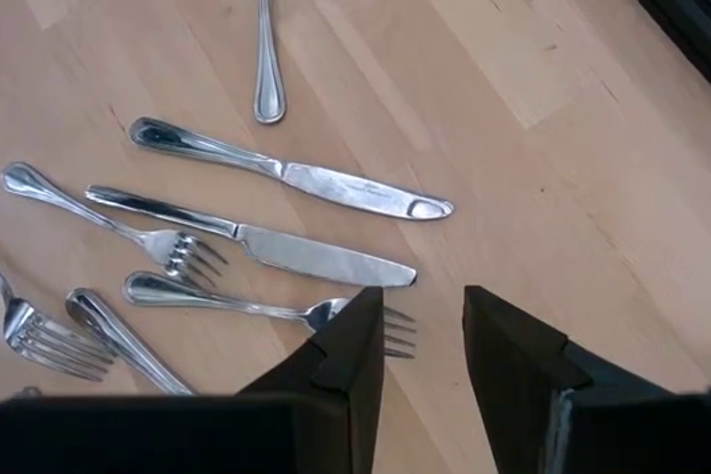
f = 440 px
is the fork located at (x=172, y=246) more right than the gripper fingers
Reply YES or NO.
NO

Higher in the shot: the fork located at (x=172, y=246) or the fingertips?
the fork located at (x=172, y=246)

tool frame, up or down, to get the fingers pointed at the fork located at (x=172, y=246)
down

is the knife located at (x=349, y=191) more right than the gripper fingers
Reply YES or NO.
NO

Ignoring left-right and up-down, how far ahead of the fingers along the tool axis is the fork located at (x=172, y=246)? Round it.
0.16 metres

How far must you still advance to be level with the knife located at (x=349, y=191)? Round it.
0.16 metres

